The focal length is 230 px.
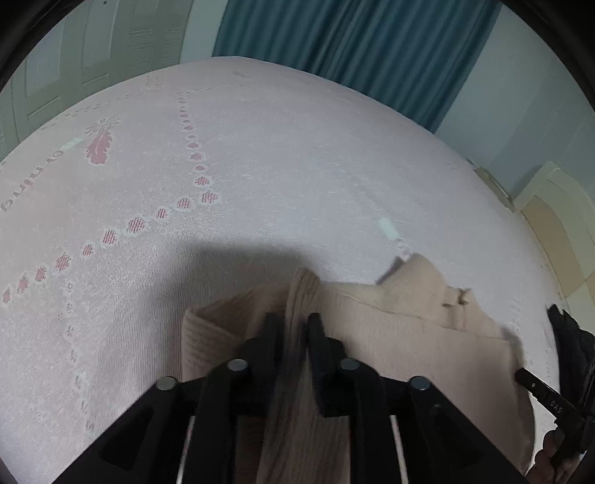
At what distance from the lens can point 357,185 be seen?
30.9cm

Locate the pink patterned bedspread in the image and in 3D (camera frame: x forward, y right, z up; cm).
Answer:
[295, 167], at (28.6, -0.2, 9.3)

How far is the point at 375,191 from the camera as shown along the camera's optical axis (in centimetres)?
31.7

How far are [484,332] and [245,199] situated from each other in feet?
1.054

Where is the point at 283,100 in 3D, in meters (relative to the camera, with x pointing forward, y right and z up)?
(0.477, -0.031, 0.333)

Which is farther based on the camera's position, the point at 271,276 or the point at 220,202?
the point at 220,202

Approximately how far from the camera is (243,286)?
0.163 m

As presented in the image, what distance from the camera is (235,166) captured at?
25.1 cm

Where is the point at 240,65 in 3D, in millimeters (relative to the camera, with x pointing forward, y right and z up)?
(739, -222, 729)

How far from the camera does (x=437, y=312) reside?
19.9cm

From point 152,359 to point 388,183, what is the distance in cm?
37.9

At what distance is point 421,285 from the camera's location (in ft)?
0.661

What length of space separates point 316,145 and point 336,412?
0.360 metres

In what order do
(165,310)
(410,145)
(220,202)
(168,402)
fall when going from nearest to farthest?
(168,402), (165,310), (220,202), (410,145)

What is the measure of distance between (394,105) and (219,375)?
6.245 feet

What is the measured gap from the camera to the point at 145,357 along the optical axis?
0.107 m

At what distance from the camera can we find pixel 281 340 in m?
0.098

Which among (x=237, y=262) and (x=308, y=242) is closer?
(x=237, y=262)
